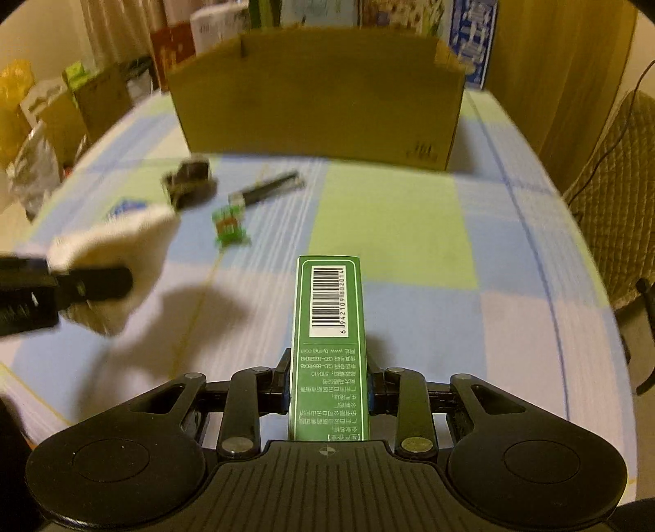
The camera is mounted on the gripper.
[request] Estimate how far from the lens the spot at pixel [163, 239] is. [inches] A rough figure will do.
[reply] 6 in
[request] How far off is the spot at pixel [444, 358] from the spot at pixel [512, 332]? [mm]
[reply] 65 mm
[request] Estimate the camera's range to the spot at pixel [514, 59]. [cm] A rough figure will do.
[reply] 49 cm
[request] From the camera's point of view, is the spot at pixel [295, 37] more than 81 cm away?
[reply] no
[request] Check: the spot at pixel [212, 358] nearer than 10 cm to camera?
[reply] no
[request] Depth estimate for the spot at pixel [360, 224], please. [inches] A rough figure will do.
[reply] 11 in
